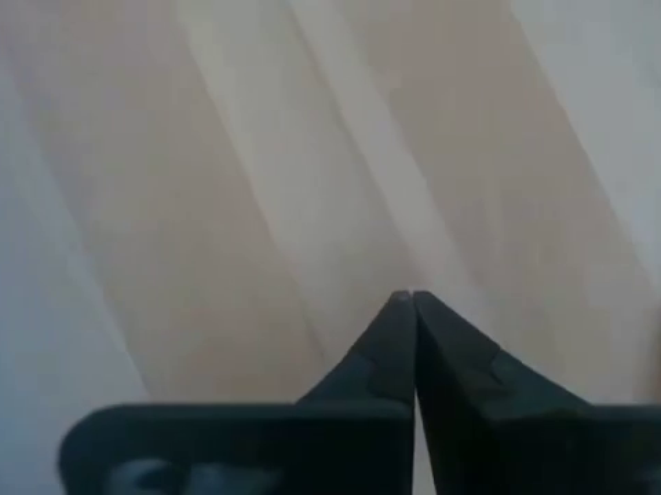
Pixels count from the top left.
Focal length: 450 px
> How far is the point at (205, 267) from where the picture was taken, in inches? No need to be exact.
approx. 5in
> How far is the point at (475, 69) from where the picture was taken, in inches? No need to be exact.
approx. 5in
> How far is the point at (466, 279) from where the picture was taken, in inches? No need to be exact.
approx. 5in
